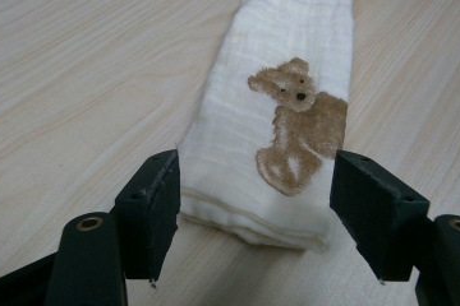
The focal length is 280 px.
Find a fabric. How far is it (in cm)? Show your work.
Location: (263, 139)
Endpoints: (201, 110), (344, 126)
Span in pixels = √((344 − 201)² + (126 − 110)²) = 144 px
Physical span ≈ 8.1 cm
Depth = focal length × physical span / span in pixels = 280 × 8.1 / 144 = 15.8 cm
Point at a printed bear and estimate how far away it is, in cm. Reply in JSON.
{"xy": [311, 112], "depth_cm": 15.9}
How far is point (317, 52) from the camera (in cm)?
18.1
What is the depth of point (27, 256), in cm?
12.1
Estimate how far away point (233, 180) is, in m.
0.14
